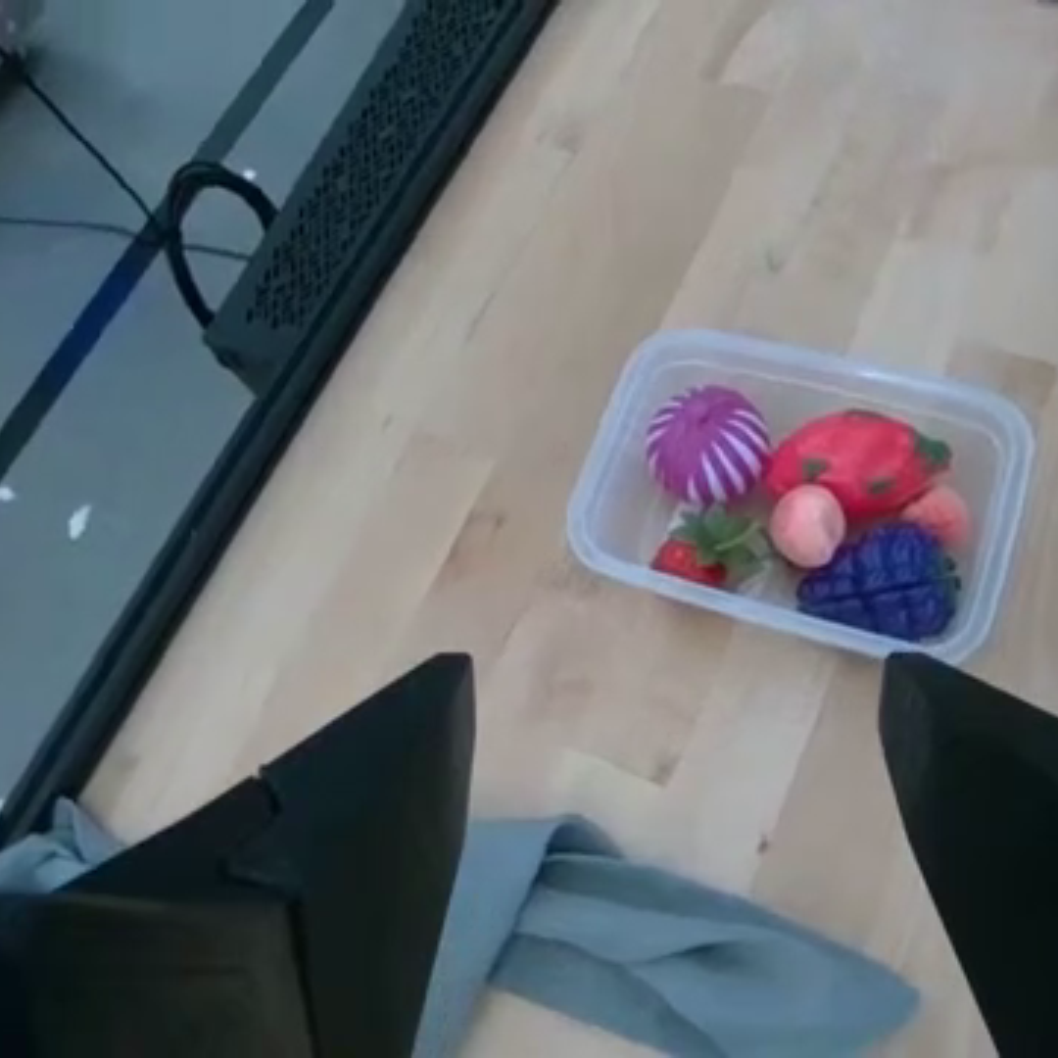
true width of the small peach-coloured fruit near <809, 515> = 3.0 centimeters
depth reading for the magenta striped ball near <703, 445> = 41.5 centimeters
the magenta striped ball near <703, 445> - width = 5.3 centimeters
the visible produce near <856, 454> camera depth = 39.3 centimeters
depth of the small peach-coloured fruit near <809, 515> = 39.0 centimeters
